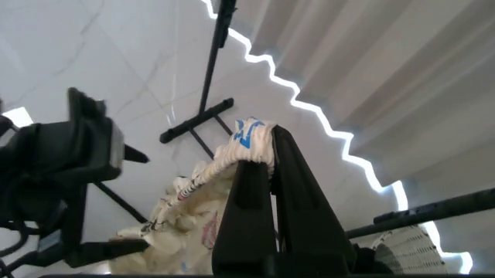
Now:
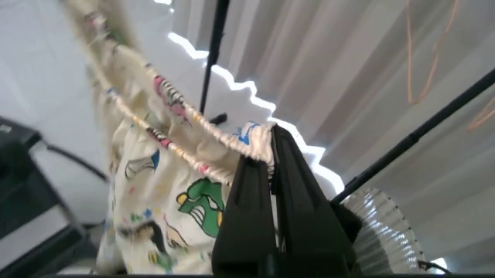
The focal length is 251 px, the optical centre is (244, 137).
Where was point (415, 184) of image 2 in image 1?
hidden
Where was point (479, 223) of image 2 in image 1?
out of view
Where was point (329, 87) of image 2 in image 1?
[370, 76]
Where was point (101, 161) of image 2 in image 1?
hidden
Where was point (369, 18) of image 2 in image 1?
out of view
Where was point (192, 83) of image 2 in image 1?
[200, 52]
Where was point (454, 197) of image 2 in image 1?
out of view
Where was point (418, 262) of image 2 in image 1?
out of view
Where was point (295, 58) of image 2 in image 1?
[331, 33]
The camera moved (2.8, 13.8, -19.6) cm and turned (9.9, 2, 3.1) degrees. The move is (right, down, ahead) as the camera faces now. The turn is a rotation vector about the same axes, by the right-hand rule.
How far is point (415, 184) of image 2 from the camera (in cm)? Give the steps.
Match in image 1: hidden, so can't triangulate
Estimated depth ≈ 102.2 cm
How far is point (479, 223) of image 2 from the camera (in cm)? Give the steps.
Match in image 1: out of view, so can't triangulate
Estimated depth ≈ 89.3 cm
